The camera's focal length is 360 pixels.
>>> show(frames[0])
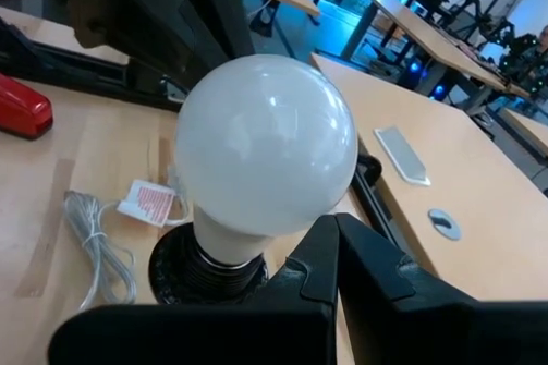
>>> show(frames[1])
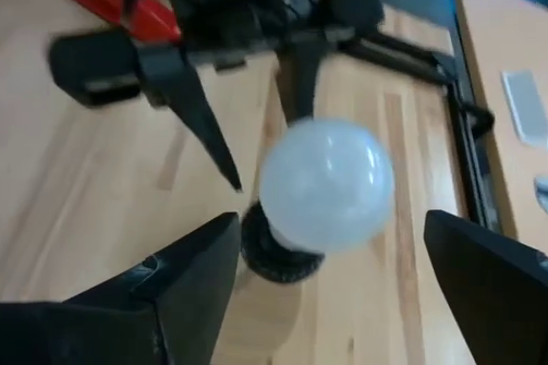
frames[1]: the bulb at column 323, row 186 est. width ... 55 mm
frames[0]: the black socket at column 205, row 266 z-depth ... 142 mm
